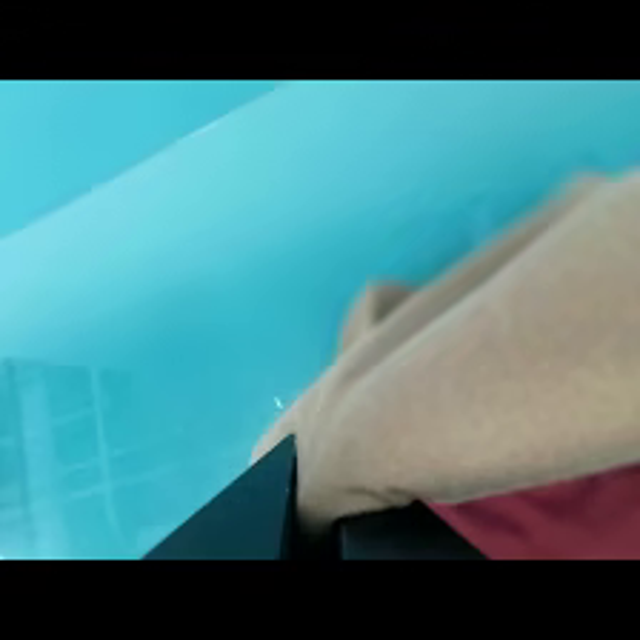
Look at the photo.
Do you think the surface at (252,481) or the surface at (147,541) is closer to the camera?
Between the surface at (252,481) and the surface at (147,541), the one that comes first in depth is the surface at (252,481).
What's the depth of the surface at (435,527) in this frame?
The scene depth at the surface at (435,527) is 0.115 m.
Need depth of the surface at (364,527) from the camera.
From the lens, the surface at (364,527) is about 0.125 m away.
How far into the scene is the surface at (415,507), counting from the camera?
Along the camera's viewing axis, the surface at (415,507) is 0.124 m out.
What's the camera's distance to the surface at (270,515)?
Along the camera's viewing axis, the surface at (270,515) is 0.124 m out.
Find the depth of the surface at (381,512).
The scene depth at the surface at (381,512) is 0.124 m.
